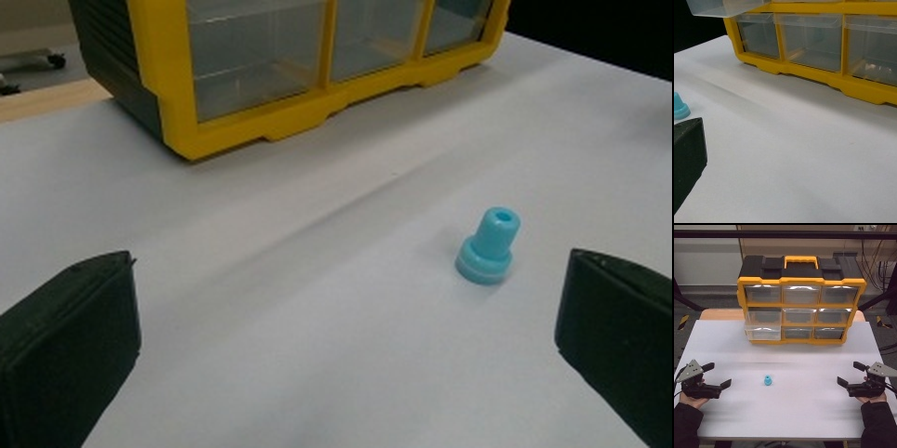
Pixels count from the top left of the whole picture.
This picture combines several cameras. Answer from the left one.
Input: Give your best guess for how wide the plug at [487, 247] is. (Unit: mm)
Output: 23 mm
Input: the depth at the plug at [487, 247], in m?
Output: 0.219 m
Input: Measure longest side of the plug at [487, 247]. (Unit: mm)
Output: 42 mm
